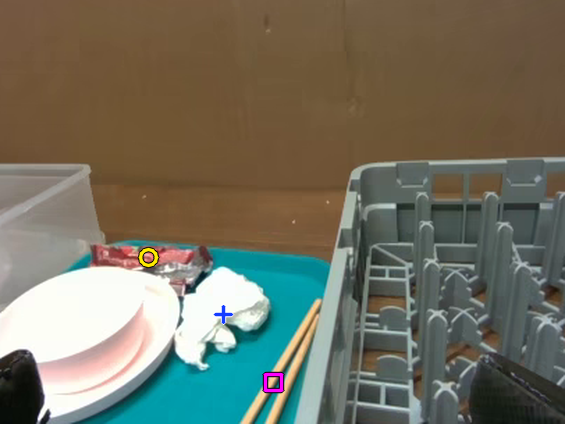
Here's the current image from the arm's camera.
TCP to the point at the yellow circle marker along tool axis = 340 mm
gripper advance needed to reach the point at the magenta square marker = 174 mm
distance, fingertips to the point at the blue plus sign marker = 273 mm
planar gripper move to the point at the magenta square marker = Right: 13 mm, down: 178 mm
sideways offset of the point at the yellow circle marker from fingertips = Left: 113 mm
